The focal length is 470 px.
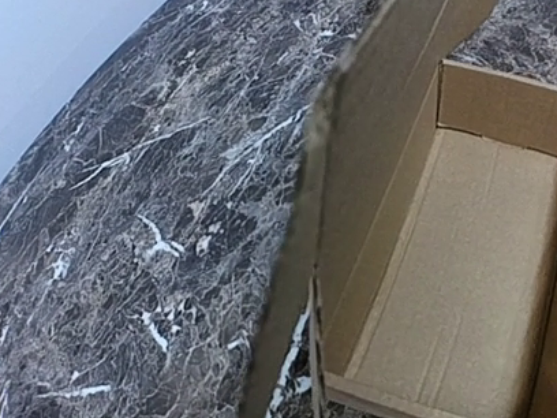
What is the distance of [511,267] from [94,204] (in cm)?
35.7

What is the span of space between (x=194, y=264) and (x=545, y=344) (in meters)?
0.23

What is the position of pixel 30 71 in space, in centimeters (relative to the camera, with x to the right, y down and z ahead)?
(-33.6, -18.2, 55.4)

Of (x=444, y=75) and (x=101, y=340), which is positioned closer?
(x=444, y=75)

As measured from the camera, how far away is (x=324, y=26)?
0.42m

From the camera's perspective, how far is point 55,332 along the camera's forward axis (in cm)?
35.5

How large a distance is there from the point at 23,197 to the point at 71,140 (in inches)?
3.47

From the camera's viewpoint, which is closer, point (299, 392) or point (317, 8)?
point (299, 392)

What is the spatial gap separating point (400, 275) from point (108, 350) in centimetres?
21.9

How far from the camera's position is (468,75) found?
23.6cm

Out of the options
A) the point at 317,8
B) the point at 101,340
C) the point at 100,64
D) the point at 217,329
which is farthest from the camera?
the point at 100,64

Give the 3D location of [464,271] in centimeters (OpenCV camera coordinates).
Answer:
(9.4, 3.2, 22.2)

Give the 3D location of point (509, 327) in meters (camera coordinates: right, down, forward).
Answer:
(0.111, 0.057, 0.202)

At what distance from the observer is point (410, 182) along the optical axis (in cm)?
23.5

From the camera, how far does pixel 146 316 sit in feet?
1.05

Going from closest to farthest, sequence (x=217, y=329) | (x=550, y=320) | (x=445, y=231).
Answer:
(x=550, y=320) < (x=445, y=231) < (x=217, y=329)

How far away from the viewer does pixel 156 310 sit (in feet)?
1.05

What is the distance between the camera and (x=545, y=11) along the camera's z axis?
12.42 inches

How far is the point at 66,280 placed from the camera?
1.250ft

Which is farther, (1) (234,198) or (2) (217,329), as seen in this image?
(1) (234,198)

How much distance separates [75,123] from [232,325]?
0.37 meters

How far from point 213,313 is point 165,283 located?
0.05m

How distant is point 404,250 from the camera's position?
0.771ft
